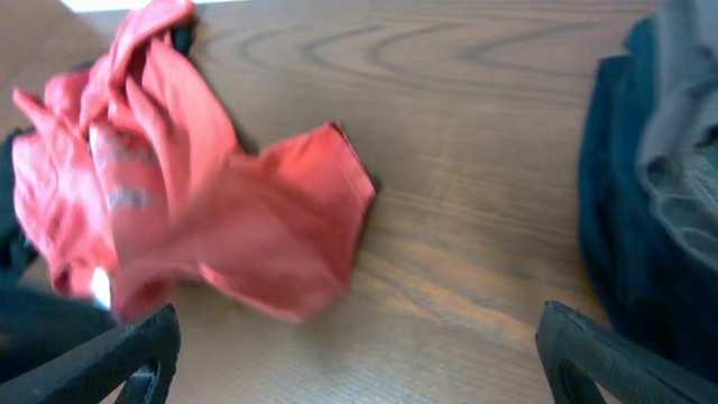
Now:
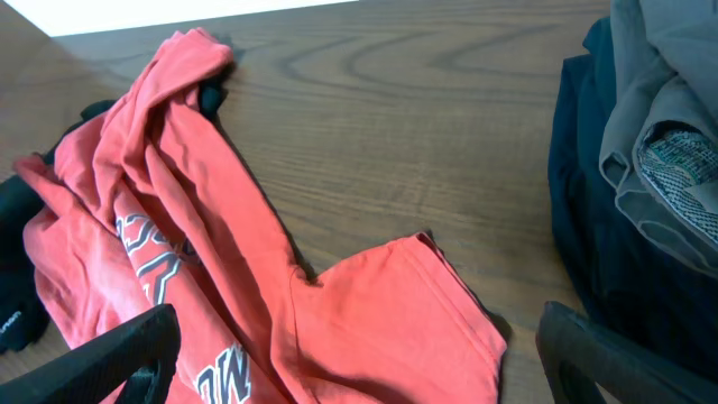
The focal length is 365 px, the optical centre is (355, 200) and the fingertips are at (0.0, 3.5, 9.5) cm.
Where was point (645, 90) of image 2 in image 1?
[693, 92]
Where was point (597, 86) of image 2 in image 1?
[636, 88]
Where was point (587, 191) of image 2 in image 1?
[617, 195]
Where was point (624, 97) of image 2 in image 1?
[669, 98]
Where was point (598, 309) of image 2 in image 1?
[621, 316]
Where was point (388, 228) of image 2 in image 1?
[408, 220]
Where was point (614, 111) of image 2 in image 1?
[656, 113]
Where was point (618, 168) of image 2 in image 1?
[658, 172]
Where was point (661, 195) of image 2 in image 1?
[711, 202]
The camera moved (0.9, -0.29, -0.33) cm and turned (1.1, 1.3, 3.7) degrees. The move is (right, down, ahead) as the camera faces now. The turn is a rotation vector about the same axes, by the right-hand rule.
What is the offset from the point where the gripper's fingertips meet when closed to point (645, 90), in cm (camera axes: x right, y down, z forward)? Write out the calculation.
Same point in image 1: (693, 92)
Lens distortion: small
Corrected for the turn = (693, 92) rotated by (-1.1, -1.3, -3.7) degrees = (669, 81)
Parallax in x = 669 - 645 = 24 px
Pixels from centre = 669 - 355 = 314 px
Depth = (focal length * move right - pixels from centre * move ahead) / parallax = (365 * 0.9 - 314 * (-0.33)) / 24 = (328.5 - (-103.62)) / 24 = 432.12 / 24 = 18.0 cm
Right of the camera: about 14.5 cm
Down from the camera: about -5.5 cm
From the fingertips = (right, down, depth) - fingertips = (14.5, -5.5, 18.0) - (0.0, 3.5, 9.5) = (14.5, -9.0, 8.5) cm
Would closing now pinch that exact spot? no
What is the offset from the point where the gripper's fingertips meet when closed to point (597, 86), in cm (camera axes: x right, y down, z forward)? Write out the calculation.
Same point in image 1: (636, 88)
Lens distortion: small
Corrected for the turn = (636, 88) rotated by (-1.1, -1.3, -3.7) degrees = (614, 80)
Parallax in x = 614 - 597 = 17 px
Pixels from centre = 614 - 355 = 259 px
Depth = (focal length * move right - pixels from centre * move ahead) / parallax = (365 * 0.9 - 259 * (-0.33)) / 17 = (328.5 - (-85.47)) / 17 = 413.97 / 17 = 24.4 cm
Right of the camera: about 16.4 cm
Down from the camera: about -7.7 cm
From the fingertips = (right, down, depth) - fingertips = (16.4, -7.7, 24.4) - (0.0, 3.5, 9.5) = (16.4, -11.2, 14.9) cm
Would closing now pinch that exact spot? no
